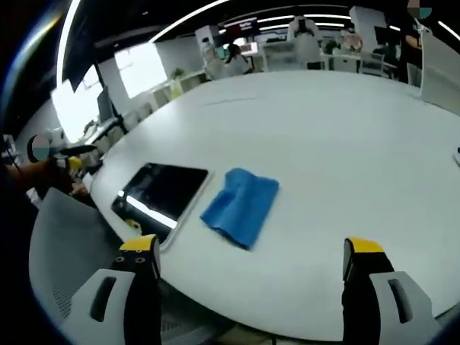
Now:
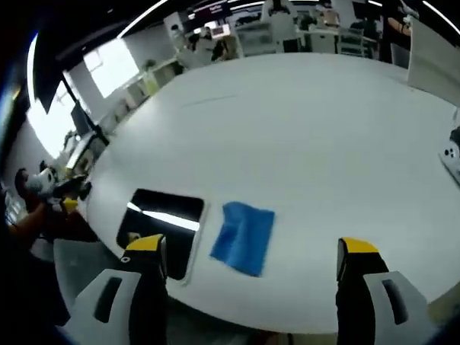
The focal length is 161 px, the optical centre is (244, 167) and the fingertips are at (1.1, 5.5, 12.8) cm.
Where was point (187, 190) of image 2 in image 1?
[194, 164]
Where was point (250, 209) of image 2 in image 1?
[253, 178]
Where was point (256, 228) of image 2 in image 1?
[256, 196]
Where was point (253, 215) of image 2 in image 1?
[256, 184]
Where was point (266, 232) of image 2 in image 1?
[268, 201]
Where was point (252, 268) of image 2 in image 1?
[244, 237]
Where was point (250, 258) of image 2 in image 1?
[245, 226]
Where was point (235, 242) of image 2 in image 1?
[231, 206]
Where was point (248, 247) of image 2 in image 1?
[244, 212]
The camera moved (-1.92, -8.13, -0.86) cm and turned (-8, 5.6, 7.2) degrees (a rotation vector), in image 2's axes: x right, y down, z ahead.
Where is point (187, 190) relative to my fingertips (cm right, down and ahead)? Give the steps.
In image 1: (194, 164)
Lens distortion: small
Without the rotation = (194, 164) rotated by (8, -5.6, -7.2) degrees = (174, 148)
Disparity in y = 148 − 190 = -42 px
Pixels from centre = 148 − 167 = -19 px
Depth = (focal length × move down − pixels from centre × move ahead) / disparity = (161 × (-8.13) − (-19) × (-0.86)) / (-42) = (-1308.93 − 16.34) / (-42) = -1325.27 / (-42) = 31.6 cm
Right of the camera ≈ -11.9 cm
Down from the camera ≈ 4.8 cm
From the fingertips = (right, down, depth) − fingertips = (-11.9, 4.8, 31.6) − (1.1, 5.5, 12.8) = (-13.0, -0.7, 18.8) cm
Between the fingers? no
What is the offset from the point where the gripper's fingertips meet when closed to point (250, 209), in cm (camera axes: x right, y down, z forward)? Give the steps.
In image 1: (253, 178)
Lens distortion: small
Without the rotation = (253, 178) rotated by (8, -5.6, -7.2) degrees = (237, 155)
Disparity in y = 155 − 209 = -54 px
Pixels from centre = 155 − 167 = -12 px
Depth = (focal length × move down − pixels from centre × move ahead) / disparity = (161 × (-8.13) − (-12) × (-0.86)) / (-54) = (-1308.93 − 10.32) / (-54) = -1319.25 / (-54) = 24.4 cm
Right of the camera ≈ 0.9 cm
Down from the camera ≈ 6.6 cm
From the fingertips = (right, down, depth) − fingertips = (0.9, 6.6, 24.4) − (1.1, 5.5, 12.8) = (-0.2, 1.1, 11.6) cm
Between the fingers? no
